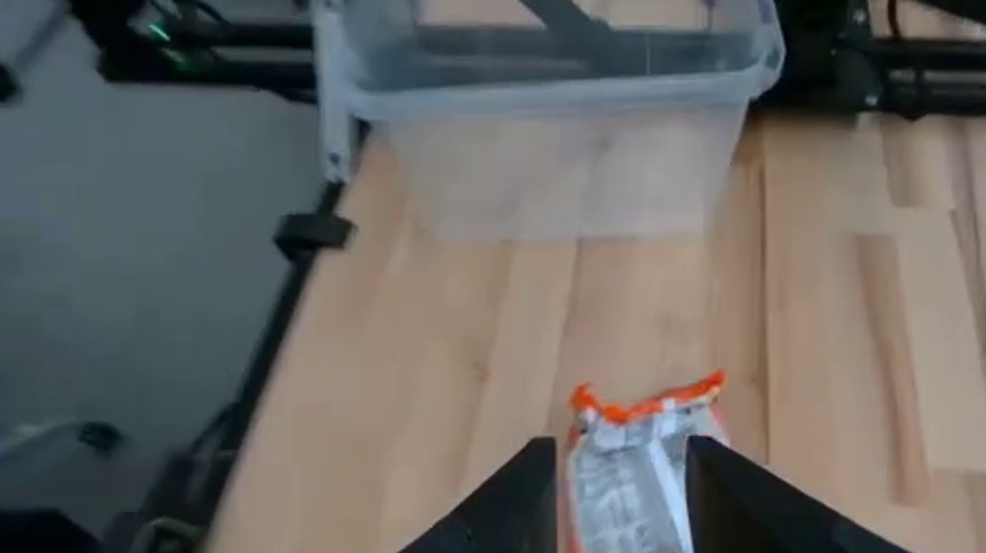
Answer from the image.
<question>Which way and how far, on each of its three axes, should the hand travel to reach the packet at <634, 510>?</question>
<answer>1.0 inches right, 5.8 inches down, 7.8 inches forward</answer>
